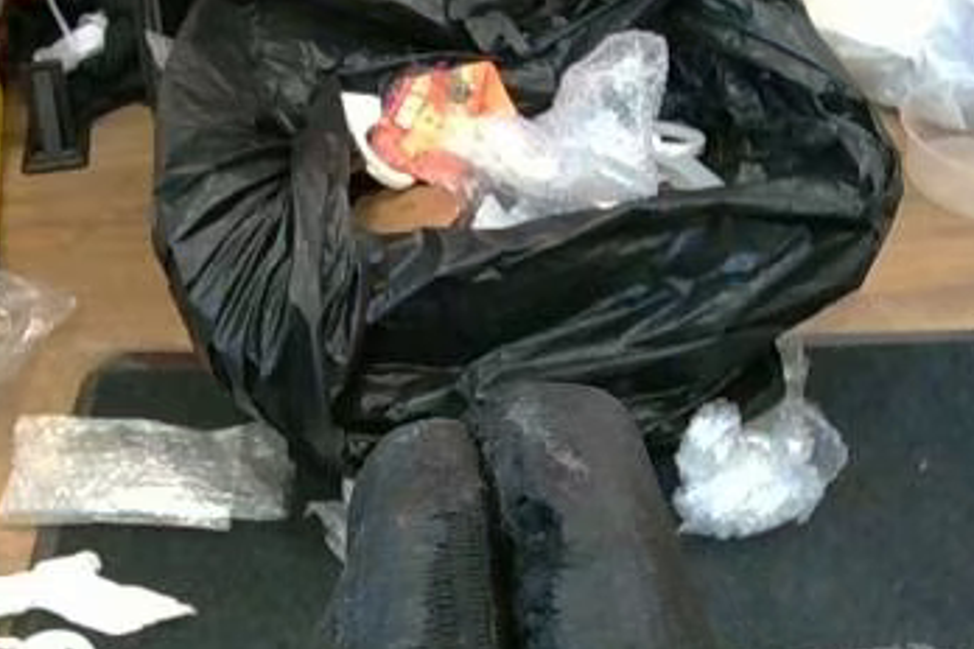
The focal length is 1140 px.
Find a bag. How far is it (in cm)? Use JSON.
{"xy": [345, 334], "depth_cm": 72.8}
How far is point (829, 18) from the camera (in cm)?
119.0
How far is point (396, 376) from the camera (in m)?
0.775
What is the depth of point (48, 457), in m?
0.852
